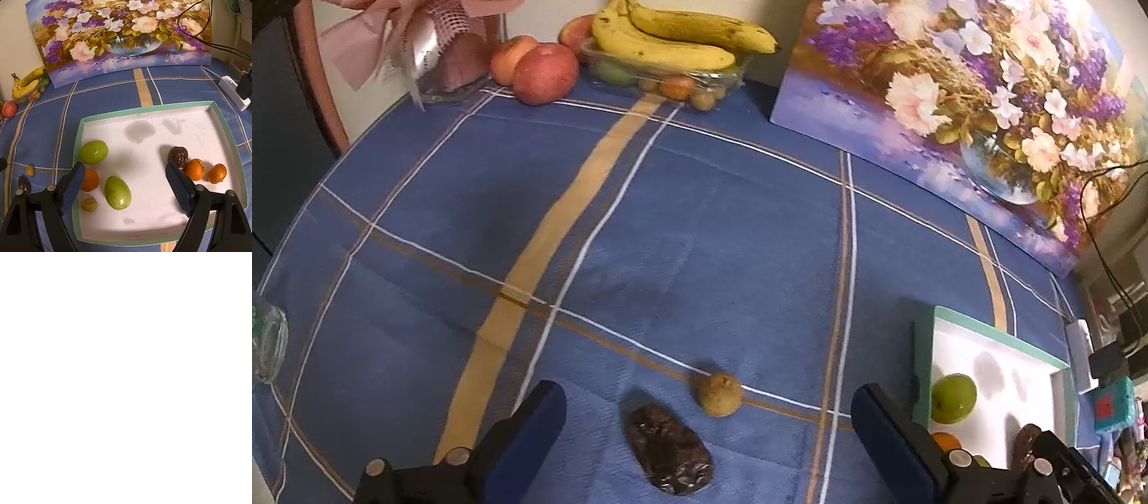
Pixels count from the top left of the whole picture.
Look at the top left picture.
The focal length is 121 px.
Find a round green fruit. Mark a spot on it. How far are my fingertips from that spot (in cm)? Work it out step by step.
Where the fingertips would meet: pixel (125, 164), depth ≈ 12.9 cm
Round green fruit: pixel (93, 152), depth ≈ 18.9 cm
Ahead = object depth − fingertip depth = 18.9 − 12.9 = 6.0 cm
Right of the fingertips ≈ -5.1 cm
Down from the fingertips ≈ -0.2 cm
Straight-line distance = √(ahead² + right² + down²) = √(6.0² + (-5.1)² + (-0.2)²) = 7.9 cm
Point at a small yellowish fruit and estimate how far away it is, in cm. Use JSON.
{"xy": [89, 205], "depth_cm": 15.7}
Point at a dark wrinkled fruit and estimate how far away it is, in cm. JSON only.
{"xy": [177, 157], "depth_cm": 16.6}
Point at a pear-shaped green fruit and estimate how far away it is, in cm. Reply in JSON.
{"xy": [117, 192], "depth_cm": 14.9}
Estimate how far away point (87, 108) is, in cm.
28.7
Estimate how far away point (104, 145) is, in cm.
20.0
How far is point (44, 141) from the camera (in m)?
0.260
